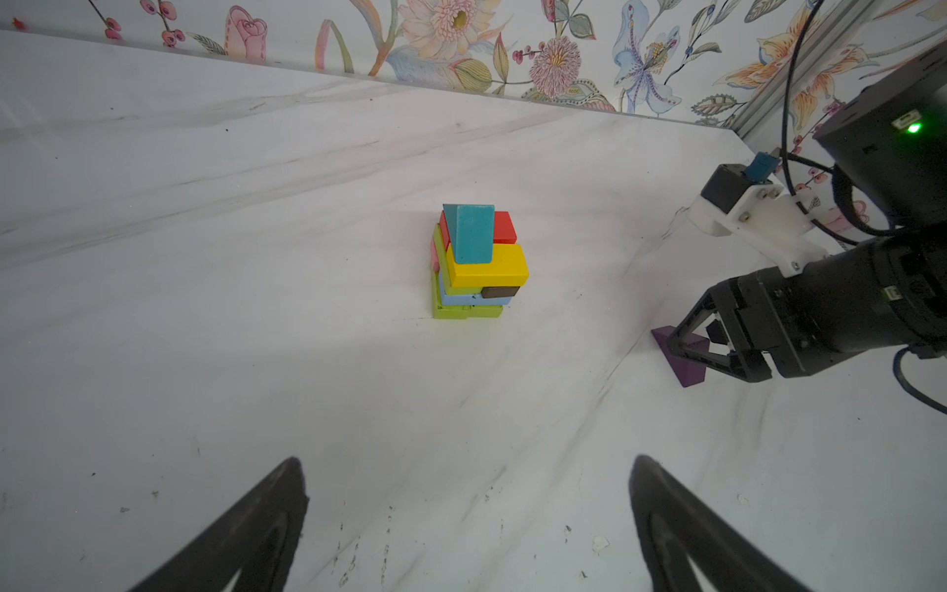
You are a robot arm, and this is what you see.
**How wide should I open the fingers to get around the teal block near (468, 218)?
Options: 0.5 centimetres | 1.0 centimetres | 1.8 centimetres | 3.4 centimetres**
3.4 centimetres

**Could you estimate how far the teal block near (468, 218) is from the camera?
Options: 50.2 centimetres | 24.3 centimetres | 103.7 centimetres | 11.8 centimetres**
24.3 centimetres

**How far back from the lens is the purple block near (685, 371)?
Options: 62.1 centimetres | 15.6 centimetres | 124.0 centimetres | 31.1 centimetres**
31.1 centimetres

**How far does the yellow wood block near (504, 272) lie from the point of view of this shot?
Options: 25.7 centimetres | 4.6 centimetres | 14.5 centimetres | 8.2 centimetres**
25.7 centimetres

